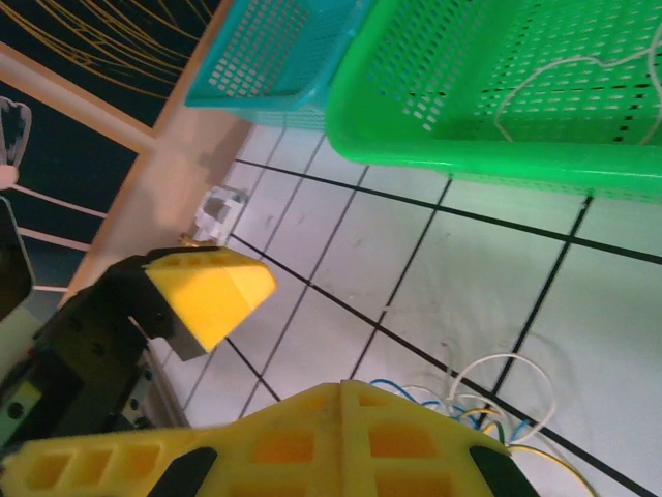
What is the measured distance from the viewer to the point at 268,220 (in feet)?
1.59

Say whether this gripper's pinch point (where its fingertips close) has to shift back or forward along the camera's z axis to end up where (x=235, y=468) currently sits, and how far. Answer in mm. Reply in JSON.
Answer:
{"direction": "back", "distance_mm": 34}

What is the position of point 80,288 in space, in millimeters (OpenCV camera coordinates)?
(-385, 55, 623)

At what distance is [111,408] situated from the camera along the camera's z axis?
0.583ft

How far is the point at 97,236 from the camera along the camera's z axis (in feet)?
2.03

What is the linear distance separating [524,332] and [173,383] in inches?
16.69

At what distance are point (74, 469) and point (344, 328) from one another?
0.24 meters

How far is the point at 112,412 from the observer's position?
17.9 centimetres

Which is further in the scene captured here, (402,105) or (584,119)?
(402,105)

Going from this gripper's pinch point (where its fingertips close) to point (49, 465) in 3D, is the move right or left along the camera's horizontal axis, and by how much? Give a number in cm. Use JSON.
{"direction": "left", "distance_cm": 7.7}

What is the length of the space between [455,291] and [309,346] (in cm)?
14.0

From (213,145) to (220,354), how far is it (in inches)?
14.86

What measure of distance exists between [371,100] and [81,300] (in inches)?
8.64

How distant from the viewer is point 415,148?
0.665ft

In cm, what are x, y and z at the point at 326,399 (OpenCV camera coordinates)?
(-0.1, 2.9, 8.0)

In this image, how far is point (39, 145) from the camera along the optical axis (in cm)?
55.0

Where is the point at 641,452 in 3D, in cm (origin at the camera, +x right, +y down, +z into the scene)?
(13.5, 8.7, 17.6)

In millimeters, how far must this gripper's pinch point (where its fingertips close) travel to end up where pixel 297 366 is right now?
269

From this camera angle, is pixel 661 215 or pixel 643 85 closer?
pixel 661 215

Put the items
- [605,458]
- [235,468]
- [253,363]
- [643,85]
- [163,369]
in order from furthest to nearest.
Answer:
[163,369]
[253,363]
[643,85]
[605,458]
[235,468]

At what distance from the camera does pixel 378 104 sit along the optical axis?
11.49 inches

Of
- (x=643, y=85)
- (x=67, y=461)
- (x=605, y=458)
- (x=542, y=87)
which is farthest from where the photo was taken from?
(x=542, y=87)

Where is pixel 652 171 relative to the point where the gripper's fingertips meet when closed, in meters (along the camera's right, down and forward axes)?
(0.096, -0.059, 0.030)

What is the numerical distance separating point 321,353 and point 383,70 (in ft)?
0.73

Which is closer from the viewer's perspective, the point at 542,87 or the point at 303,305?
the point at 542,87

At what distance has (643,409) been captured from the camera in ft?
0.59

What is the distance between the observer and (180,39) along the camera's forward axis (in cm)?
61.1
